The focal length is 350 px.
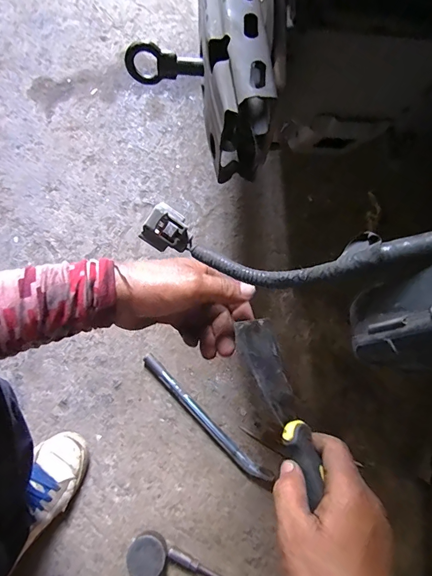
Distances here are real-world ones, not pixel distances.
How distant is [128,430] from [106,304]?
0.446 meters

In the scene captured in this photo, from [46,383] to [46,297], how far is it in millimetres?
474

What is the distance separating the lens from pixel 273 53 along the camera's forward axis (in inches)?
13.04

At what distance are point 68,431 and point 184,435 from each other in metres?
0.208

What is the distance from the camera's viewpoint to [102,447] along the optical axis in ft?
2.079

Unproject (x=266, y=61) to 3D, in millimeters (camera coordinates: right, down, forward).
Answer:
(47, -211, 328)

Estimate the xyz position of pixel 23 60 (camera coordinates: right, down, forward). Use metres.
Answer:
(-0.526, -0.621, 0.963)

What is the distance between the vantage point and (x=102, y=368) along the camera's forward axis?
68.0 centimetres

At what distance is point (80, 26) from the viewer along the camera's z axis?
1.038 metres

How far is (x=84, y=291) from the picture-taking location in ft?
0.906

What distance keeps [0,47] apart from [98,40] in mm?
266

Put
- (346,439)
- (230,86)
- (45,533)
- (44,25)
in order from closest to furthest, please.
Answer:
1. (230,86)
2. (45,533)
3. (346,439)
4. (44,25)

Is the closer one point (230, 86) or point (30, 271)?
point (30, 271)

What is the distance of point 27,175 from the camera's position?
2.715 feet

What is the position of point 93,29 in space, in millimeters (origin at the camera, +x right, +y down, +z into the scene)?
(-363, -767, 1043)

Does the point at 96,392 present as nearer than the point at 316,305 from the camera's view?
Yes

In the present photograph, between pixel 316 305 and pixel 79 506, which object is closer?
pixel 79 506

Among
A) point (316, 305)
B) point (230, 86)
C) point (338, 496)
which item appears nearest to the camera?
point (338, 496)

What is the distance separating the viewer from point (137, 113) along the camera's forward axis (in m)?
0.930

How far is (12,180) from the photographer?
32.26 inches

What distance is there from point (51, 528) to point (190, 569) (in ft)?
0.782

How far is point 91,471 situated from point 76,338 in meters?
0.242

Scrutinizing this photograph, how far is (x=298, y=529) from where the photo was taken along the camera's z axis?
241 millimetres
